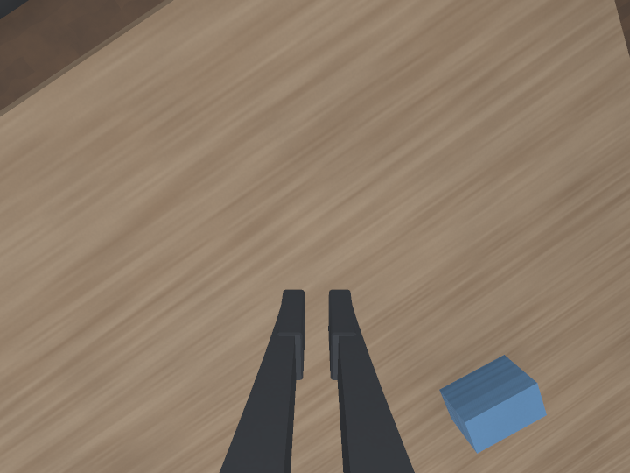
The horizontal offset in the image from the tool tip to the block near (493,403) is 80 millimeters to the right.
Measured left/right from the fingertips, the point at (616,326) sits 160 millimeters to the right.
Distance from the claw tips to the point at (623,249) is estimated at 168 millimeters.
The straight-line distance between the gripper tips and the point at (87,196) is 90 millimeters.
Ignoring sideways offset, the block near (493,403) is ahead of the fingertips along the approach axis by 24 millimeters.
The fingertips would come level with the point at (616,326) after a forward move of 64 millimeters.
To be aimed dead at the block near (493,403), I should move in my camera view down.
